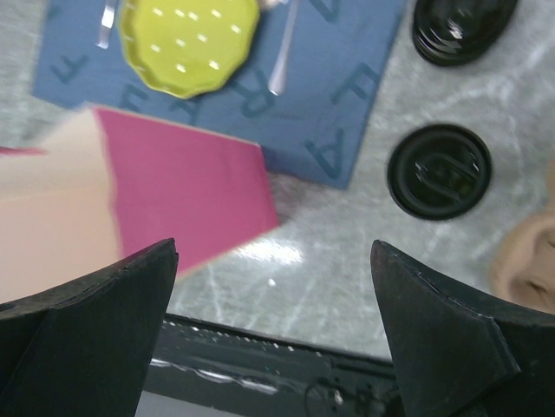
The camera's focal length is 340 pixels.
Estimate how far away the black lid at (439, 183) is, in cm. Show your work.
True size: about 8.2 cm
Opposite edges: (439, 124), (439, 219)
Apparent size = 219 - 124 = 95 px
Depth = focal length * true size / apparent size = 340 * 8.2 / 95 = 29.3 cm
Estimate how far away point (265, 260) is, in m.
0.453
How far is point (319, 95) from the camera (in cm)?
41.1
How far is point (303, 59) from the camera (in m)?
0.412
